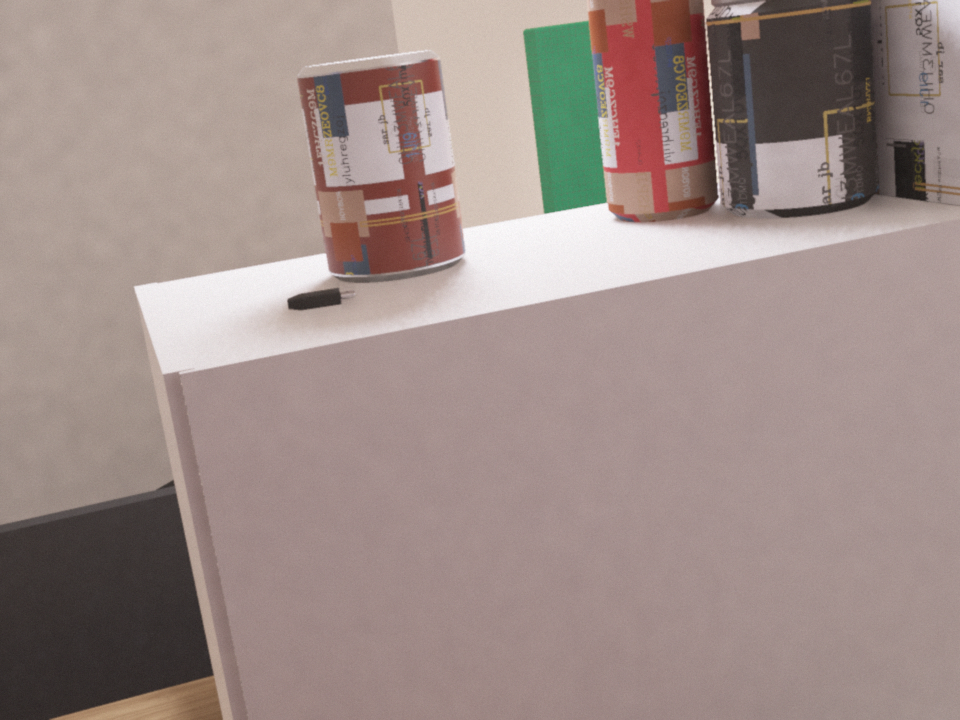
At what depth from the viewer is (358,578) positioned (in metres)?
0.53

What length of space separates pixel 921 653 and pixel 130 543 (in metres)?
0.65

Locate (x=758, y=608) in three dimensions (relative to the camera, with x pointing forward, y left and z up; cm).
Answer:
(59.7, -13.7, -12.2)

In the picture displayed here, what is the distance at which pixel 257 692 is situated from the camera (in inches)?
20.59

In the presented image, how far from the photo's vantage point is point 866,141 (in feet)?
2.10

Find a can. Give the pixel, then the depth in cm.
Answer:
(383, 166), 60.0 cm

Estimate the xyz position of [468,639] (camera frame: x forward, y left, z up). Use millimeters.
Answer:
(550, 5, -126)

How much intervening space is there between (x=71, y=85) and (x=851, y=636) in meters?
3.75

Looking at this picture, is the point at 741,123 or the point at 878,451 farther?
the point at 741,123

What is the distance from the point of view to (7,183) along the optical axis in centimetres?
366.7

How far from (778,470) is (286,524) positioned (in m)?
0.24

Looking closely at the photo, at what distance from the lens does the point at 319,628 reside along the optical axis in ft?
1.73

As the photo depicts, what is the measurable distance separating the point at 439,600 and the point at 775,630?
17.8 cm

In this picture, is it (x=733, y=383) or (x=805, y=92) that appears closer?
(x=733, y=383)

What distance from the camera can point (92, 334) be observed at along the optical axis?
3.98 m

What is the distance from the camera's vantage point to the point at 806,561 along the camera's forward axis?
600mm

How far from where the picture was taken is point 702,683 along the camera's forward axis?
0.59 meters

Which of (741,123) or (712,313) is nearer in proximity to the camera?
(712,313)
